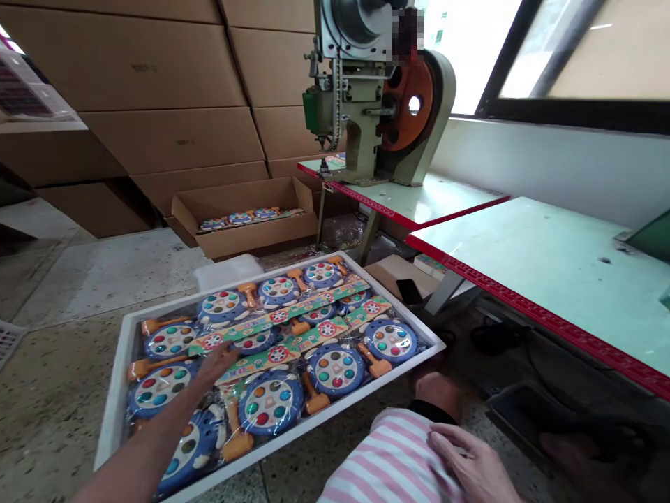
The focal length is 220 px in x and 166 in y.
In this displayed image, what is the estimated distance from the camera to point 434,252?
50.1cm

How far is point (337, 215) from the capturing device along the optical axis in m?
1.524

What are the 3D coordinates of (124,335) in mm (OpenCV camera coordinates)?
(-656, 347, 710)

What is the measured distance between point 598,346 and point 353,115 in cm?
99.0

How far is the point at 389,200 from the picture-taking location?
84.8 cm

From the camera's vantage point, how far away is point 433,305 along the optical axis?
31.35 inches

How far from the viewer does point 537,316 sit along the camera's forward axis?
36.7 cm

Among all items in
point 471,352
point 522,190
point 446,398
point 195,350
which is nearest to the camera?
point 446,398

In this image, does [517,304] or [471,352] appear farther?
[471,352]

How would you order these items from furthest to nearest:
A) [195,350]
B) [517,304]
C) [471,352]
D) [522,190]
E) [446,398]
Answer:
[471,352], [522,190], [195,350], [446,398], [517,304]

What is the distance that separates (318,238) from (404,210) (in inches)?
31.82

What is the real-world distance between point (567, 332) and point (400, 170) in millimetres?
889

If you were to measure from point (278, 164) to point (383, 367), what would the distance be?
1628 mm

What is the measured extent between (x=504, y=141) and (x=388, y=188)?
482 millimetres

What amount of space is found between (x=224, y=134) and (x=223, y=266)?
3.397 ft

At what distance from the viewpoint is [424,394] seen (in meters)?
0.517

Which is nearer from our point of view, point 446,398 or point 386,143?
point 446,398

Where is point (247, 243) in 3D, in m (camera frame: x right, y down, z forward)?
(-0.496, -0.060, 1.271)

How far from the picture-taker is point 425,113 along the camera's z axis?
76.6 cm

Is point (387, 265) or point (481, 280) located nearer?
point (481, 280)

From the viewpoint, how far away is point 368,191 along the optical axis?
921 millimetres

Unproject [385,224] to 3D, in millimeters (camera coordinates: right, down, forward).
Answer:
(388, -276, 1669)

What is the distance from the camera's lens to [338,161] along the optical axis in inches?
49.40
